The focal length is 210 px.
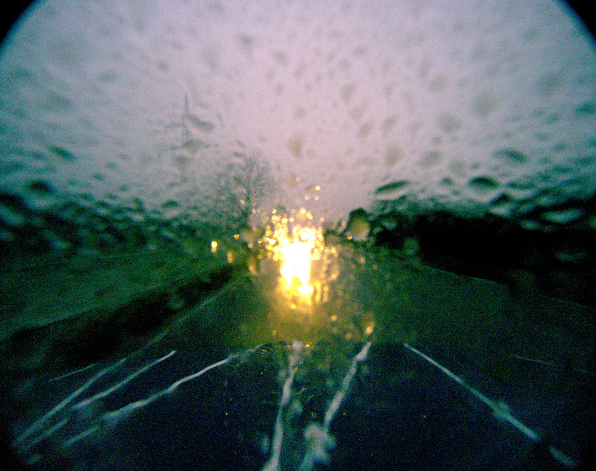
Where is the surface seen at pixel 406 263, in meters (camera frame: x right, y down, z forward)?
(5.71, 1.36, 11.15)

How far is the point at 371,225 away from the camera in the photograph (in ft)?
99.7

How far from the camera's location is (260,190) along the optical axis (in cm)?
2985

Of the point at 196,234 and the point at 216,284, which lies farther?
the point at 196,234

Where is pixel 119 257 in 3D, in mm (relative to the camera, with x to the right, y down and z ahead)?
(-49208, 5254, 57391)

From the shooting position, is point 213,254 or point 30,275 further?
point 213,254

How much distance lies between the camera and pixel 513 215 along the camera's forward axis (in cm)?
1110

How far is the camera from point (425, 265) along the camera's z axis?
10.2 meters

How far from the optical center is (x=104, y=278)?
27117 mm

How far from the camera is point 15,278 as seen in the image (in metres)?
28.9

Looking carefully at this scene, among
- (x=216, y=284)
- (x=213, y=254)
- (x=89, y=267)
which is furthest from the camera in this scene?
(x=213, y=254)

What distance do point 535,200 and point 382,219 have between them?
1515cm

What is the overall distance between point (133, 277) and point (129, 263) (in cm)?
2047

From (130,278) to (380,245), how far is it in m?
31.5

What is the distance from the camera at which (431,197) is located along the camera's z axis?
22.8m

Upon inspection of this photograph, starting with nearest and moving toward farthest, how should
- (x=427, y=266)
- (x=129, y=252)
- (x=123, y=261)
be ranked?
(x=427, y=266) < (x=123, y=261) < (x=129, y=252)

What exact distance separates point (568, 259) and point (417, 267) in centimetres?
486

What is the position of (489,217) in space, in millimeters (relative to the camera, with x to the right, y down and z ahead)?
(13392, -1428, 14742)

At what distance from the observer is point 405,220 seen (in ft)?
72.5

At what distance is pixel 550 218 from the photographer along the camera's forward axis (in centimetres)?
1003

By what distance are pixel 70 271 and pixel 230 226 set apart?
29145mm

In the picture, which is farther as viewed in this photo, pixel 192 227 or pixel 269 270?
pixel 192 227

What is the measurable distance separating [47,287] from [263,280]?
30.3 metres
